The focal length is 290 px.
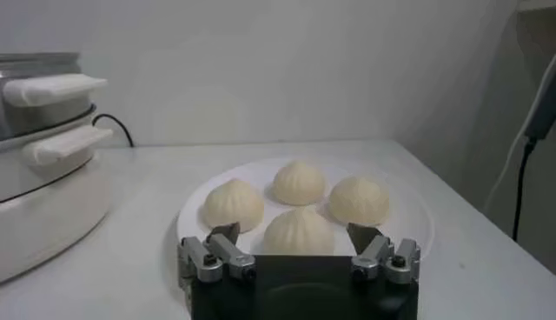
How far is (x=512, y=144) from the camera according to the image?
0.703 meters

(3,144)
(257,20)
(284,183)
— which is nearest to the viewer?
(3,144)

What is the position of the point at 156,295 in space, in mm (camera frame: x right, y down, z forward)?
(-125, 134, 283)

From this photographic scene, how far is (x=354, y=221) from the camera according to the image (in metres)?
0.350

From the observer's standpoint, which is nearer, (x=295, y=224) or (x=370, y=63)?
(x=295, y=224)

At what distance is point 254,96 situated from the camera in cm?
64.5

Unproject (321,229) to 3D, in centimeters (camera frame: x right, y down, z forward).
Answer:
(4.2, 6.9, 29.2)

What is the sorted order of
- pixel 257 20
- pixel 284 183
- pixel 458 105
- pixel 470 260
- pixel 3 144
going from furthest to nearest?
pixel 458 105 > pixel 257 20 > pixel 284 183 > pixel 470 260 > pixel 3 144

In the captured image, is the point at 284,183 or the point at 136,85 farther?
the point at 136,85

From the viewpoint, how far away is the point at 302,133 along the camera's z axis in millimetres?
682

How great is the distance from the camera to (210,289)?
13.6 cm

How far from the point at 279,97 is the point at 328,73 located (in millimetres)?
122

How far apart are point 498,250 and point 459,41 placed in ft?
1.553

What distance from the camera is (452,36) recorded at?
602 mm

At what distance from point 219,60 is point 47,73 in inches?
13.97

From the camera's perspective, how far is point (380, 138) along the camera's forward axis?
693mm

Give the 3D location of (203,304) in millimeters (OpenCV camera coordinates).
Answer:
(-35, 64, 127)

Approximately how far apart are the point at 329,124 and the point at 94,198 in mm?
490

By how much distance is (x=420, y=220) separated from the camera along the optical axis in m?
0.356

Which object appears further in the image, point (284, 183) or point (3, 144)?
point (284, 183)

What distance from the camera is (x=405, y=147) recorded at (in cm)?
70.2

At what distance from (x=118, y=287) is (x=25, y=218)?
0.120 metres

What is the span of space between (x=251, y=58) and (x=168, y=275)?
46.5 cm
